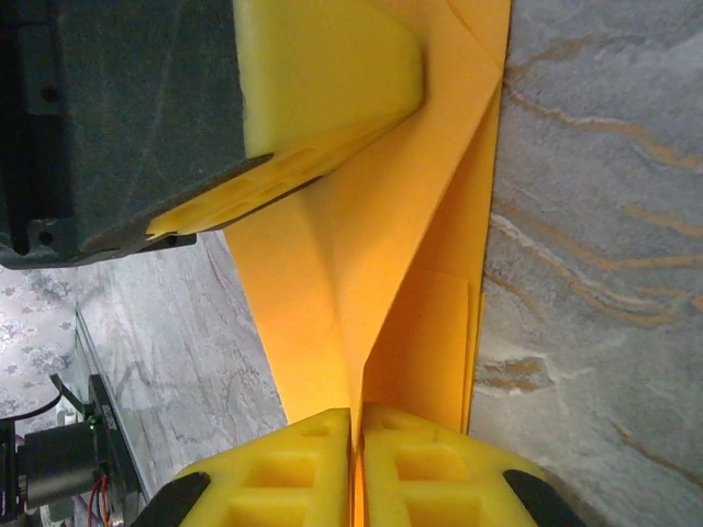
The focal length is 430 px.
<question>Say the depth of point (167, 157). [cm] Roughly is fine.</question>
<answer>roughly 7 cm</answer>
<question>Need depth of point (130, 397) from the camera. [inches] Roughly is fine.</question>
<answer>roughly 13 in</answer>
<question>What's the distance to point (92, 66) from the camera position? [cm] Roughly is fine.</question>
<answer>roughly 7 cm</answer>
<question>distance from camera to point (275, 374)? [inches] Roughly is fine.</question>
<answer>roughly 6 in</answer>
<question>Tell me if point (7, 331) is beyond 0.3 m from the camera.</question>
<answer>yes</answer>
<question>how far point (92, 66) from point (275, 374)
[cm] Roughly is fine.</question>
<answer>roughly 10 cm</answer>
